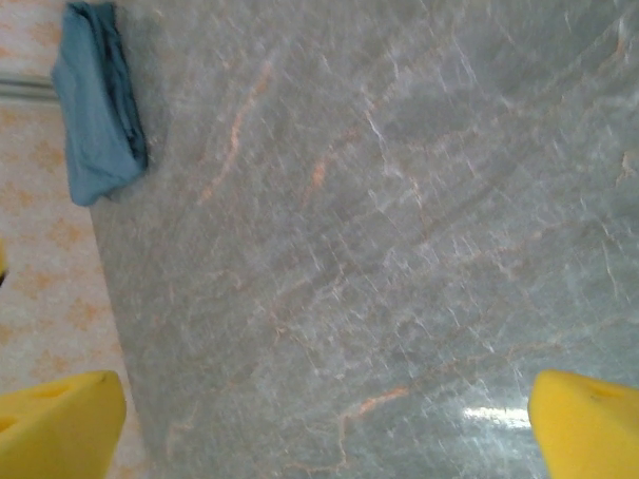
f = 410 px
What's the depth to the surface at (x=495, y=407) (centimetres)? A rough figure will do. 24 cm
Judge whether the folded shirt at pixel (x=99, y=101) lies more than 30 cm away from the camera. yes
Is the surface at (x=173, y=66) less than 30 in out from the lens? yes
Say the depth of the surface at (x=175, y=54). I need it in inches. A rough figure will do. 17 in
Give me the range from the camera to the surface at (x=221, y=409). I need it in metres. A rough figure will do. 0.48 m
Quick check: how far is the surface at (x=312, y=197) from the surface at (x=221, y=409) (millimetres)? 298 mm
